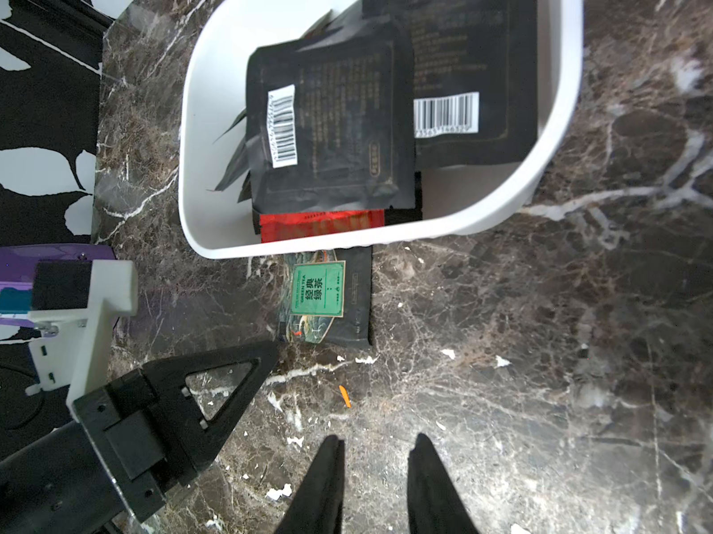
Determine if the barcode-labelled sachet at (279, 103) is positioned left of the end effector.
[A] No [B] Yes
[B]
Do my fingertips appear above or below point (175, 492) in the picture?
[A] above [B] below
[A]
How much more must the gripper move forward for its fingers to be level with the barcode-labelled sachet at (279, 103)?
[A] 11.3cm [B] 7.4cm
[A]
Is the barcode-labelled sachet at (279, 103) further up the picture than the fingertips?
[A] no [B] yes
[B]
